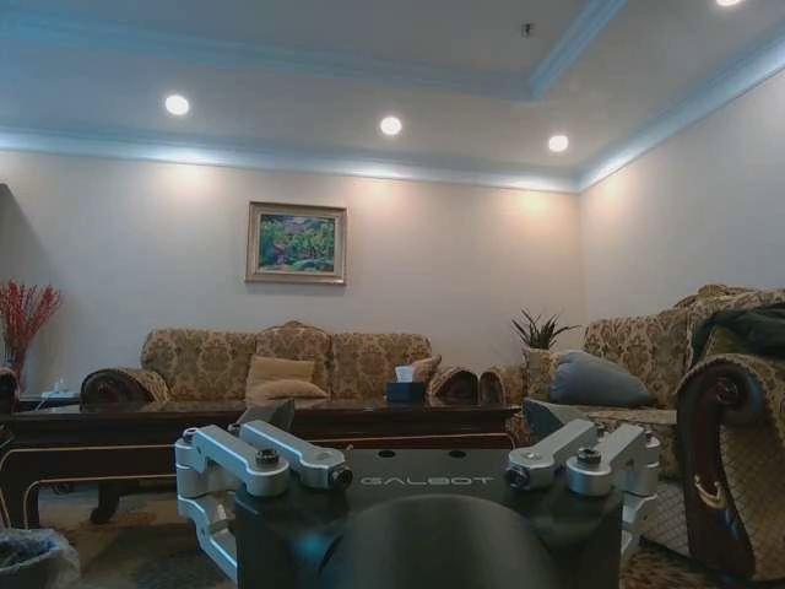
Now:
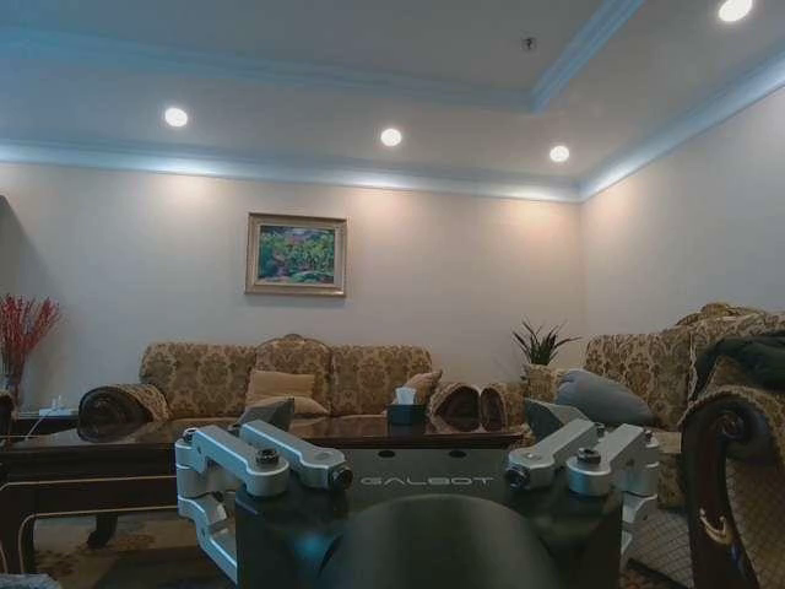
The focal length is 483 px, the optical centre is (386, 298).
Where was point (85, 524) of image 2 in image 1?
[87, 503]
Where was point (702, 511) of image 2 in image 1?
[696, 477]
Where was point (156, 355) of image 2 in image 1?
[157, 341]
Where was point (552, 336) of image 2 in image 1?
[551, 325]
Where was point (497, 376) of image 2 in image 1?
[496, 363]
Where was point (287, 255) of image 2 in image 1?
[287, 244]
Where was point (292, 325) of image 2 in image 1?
[292, 313]
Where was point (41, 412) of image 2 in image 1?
[43, 395]
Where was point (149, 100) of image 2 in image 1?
[149, 89]
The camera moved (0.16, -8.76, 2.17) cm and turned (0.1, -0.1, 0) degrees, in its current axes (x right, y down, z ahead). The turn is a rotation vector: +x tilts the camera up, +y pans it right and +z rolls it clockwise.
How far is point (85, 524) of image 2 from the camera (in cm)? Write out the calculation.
Match in image 1: (87, 503)
Lens distortion: small
Corrected for the turn = (87, 503) rotated by (-0.1, 0.1, 0) degrees = (88, 504)
Shift in y = 504 - 524 = -20 px
Pixels from centre = 504 - 298 = 206 px
Depth = (focal length * move down - pixels from centre * move ahead) / shift = (483 * (-8.76) - 206 * 2.17) / (-20) = (-4231.08 - 447.02) / (-20) = -4678.1 / (-20) = 233.9 cm
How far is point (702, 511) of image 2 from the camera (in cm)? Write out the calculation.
Match in image 1: (696, 477)
Lens distortion: small
Corrected for the turn = (696, 477) rotated by (-0.1, 0.1, 0) degrees = (697, 478)
Shift in y = 478 - 511 = -33 px
Pixels from centre = 478 - 298 = 180 px
Depth = (focal length * move down - pixels from centre * move ahead) / shift = (483 * (-8.76) - 180 * 2.17) / (-33) = (-4231.08 - 390.6) / (-33) = -4621.68 / (-33) = 140.1 cm
